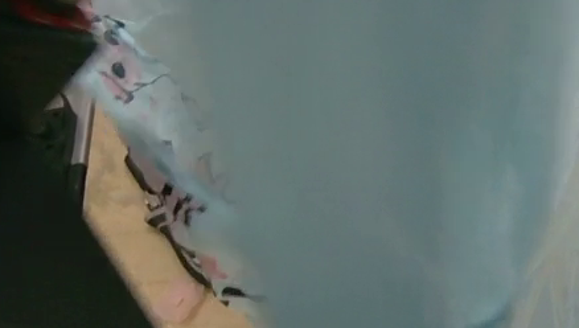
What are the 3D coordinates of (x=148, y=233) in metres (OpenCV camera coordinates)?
(-0.103, 0.053, 0.461)

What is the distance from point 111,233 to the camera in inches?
18.57

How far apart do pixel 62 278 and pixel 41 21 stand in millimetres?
61

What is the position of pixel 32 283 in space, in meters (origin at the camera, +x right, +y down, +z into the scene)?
(-0.059, 0.028, 0.148)

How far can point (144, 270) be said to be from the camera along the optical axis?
44.0 cm

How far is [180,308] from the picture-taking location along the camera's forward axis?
412mm

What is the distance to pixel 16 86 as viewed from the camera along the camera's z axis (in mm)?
153

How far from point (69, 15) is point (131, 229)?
0.339m

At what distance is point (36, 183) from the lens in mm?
167

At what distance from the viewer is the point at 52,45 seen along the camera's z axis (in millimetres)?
146

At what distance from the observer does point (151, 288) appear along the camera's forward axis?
1.404 feet

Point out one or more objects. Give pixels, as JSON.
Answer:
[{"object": "bag", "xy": [401, 187]}]

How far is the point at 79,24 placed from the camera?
0.491 feet
